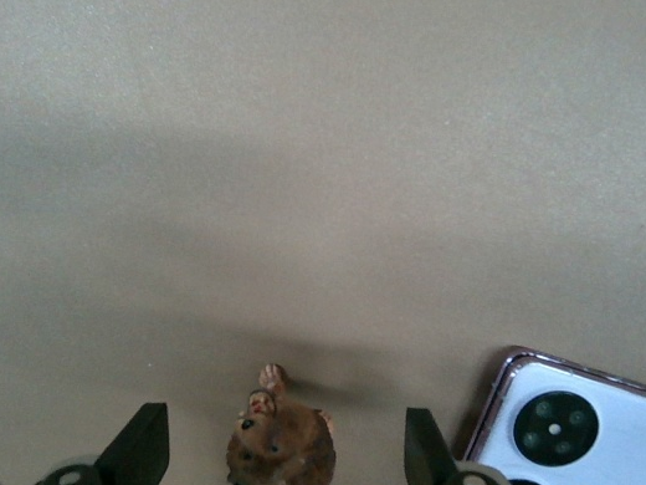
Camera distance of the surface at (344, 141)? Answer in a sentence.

The surface at (344, 141) appears at a camera distance of 183 mm.

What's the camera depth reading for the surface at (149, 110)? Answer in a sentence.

The photo places the surface at (149, 110) at a depth of 184 mm.

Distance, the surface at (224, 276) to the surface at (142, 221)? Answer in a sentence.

A string stretched from the surface at (224, 276) to the surface at (142, 221) would measure 39 mm.

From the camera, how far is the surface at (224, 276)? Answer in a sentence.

The range from the camera to the surface at (224, 276) is 194 mm.

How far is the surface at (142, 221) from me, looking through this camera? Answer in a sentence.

The depth of the surface at (142, 221) is 191 mm.

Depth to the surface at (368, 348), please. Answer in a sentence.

The distance from the camera to the surface at (368, 348) is 196 mm.

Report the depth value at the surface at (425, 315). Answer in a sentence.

Relative to the camera, the surface at (425, 315) sits at a depth of 192 mm.

